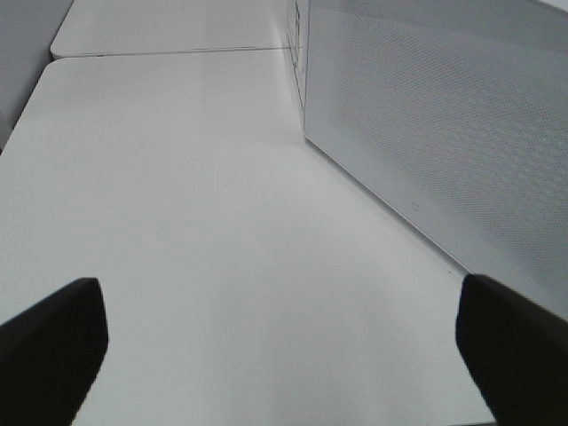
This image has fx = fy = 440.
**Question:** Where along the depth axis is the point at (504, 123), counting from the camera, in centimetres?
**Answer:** Roughly 29.1 cm.

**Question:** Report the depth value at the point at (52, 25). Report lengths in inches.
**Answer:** Around 27.2 in.

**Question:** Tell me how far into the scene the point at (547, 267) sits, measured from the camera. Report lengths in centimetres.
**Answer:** Depth: 31.0 cm.

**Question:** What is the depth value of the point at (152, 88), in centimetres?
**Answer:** The camera is 60.0 cm from the point at (152, 88).

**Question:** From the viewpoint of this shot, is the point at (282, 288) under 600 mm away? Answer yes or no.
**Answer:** Yes.

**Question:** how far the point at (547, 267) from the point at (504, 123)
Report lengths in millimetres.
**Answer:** They're about 107 mm apart.

